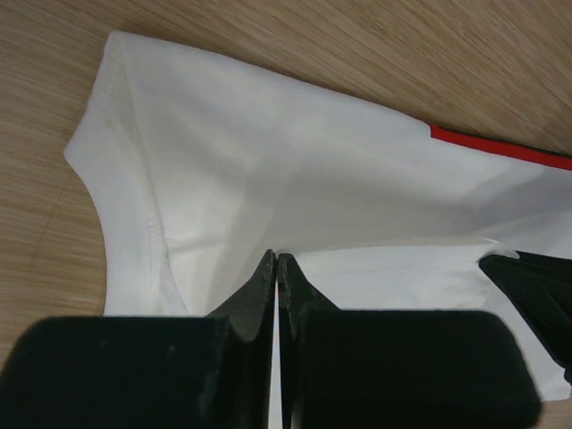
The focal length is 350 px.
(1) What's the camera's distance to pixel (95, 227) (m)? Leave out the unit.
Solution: 0.187
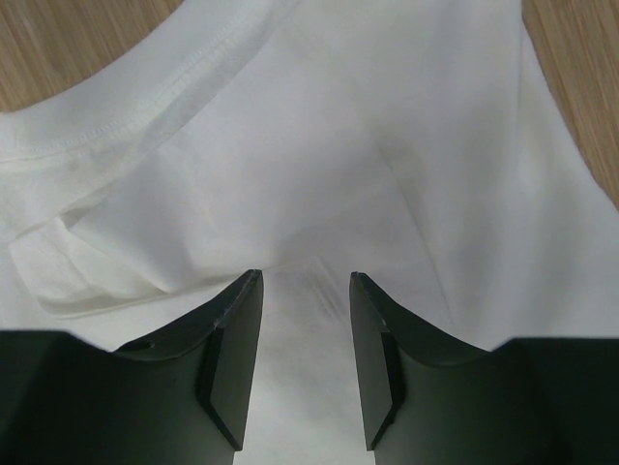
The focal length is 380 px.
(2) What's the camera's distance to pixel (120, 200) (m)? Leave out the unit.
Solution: 0.159
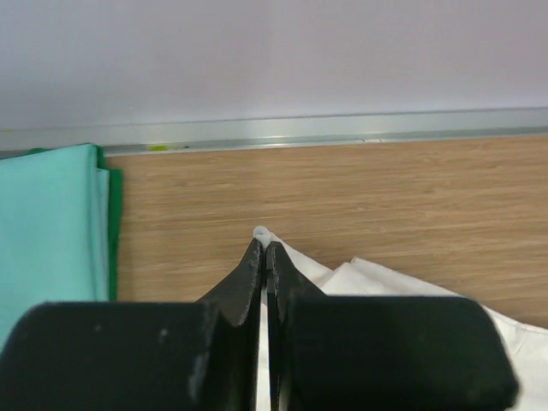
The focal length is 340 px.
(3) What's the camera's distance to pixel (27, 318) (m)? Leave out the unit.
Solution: 0.033
